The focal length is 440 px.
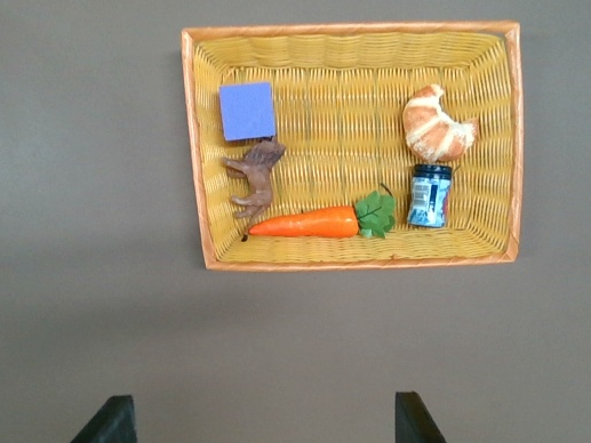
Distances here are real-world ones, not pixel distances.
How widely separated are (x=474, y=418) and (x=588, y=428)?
17.5cm

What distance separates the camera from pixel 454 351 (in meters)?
0.62

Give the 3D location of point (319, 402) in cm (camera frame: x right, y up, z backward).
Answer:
(3.5, -26.3, -63.0)

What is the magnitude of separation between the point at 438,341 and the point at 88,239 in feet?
1.66

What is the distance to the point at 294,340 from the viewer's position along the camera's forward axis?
2.031ft

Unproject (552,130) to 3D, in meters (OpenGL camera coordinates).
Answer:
(0.344, 0.121, -0.592)

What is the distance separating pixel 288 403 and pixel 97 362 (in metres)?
0.28

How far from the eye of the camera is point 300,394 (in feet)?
2.06

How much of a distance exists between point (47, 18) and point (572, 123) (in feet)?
2.28

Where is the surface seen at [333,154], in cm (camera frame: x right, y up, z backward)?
(5.0, 8.8, -59.1)

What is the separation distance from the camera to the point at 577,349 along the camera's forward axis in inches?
24.79

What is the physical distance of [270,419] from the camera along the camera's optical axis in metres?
0.63

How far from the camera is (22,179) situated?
1.923ft

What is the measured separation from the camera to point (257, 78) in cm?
57.2

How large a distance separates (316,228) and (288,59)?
214 mm

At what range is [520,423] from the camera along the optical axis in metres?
0.64

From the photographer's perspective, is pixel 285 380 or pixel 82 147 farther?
pixel 285 380

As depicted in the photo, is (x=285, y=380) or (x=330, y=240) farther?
(x=285, y=380)

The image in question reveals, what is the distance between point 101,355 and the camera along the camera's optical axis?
0.61m

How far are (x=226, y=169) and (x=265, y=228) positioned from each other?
3.61 inches
